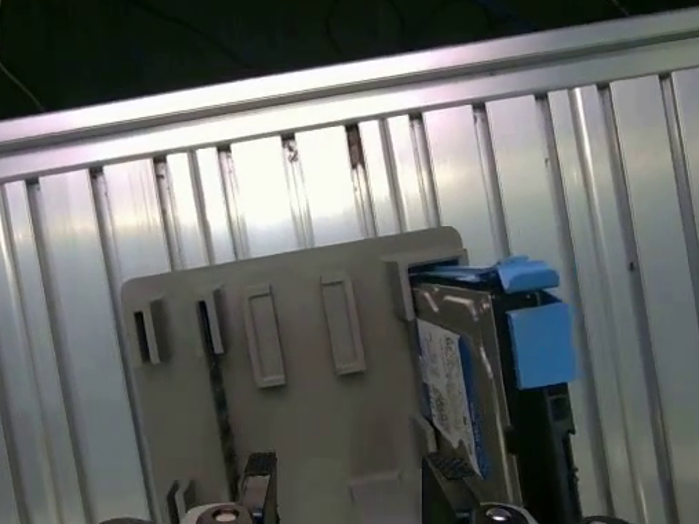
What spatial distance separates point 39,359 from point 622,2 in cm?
135.9

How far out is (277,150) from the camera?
33.5 centimetres

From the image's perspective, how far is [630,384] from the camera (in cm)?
35.1

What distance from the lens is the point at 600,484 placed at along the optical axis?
0.349 meters

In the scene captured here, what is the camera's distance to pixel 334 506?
0.328m

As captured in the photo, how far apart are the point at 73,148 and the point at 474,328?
26.6 cm

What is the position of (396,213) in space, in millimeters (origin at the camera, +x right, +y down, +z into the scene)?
(29, -30, 341)

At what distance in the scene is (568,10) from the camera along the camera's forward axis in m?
1.221

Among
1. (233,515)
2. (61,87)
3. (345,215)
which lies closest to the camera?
(233,515)

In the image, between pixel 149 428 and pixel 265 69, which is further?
pixel 265 69

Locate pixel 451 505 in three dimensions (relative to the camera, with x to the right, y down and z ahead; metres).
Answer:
(0.023, 0.054, 0.123)

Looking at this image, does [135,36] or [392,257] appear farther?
[135,36]

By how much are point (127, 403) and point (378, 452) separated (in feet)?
0.511

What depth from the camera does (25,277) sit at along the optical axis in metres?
0.323

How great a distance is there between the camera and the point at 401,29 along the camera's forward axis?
1192 mm

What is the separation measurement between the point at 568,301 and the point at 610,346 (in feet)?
0.127

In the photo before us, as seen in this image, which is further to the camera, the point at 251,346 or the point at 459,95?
the point at 459,95

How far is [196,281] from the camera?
32.3 centimetres

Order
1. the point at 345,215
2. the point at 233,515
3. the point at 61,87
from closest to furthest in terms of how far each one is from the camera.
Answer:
the point at 233,515
the point at 345,215
the point at 61,87

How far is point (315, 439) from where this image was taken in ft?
1.073

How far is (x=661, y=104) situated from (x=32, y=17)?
124.9cm

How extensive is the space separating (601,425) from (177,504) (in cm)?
26.3

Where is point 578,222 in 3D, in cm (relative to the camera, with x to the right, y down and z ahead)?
(14.2, -2.5, 34.9)
